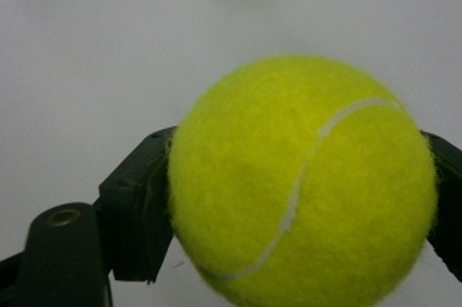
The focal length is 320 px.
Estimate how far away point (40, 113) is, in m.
0.183
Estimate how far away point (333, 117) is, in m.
0.065
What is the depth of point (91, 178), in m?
0.175
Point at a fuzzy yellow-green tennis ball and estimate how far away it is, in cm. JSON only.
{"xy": [302, 172], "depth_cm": 6.2}
